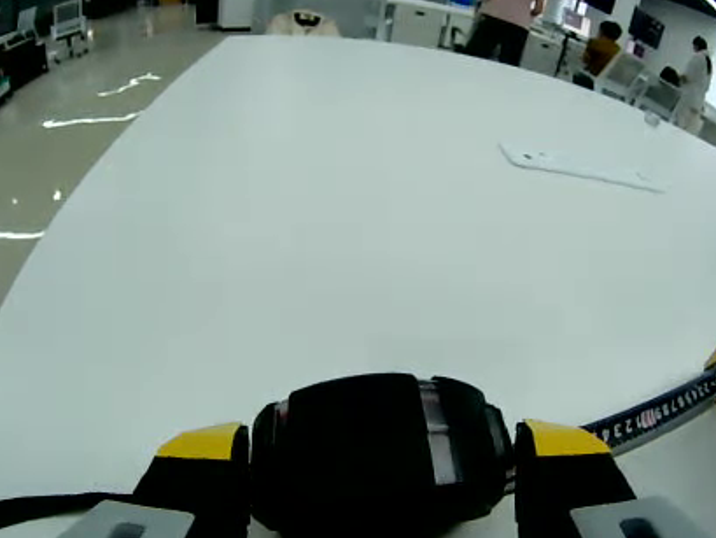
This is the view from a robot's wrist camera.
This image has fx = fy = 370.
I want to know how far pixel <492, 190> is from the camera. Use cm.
Pixel <492, 190> sits about 34 cm away.

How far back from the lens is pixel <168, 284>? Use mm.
218 mm from the camera.

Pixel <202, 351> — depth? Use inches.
The depth is 7 in.

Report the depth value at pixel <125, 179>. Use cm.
Maybe 29 cm.

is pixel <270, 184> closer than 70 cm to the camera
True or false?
true

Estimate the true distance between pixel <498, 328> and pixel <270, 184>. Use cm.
Estimated: 21 cm.

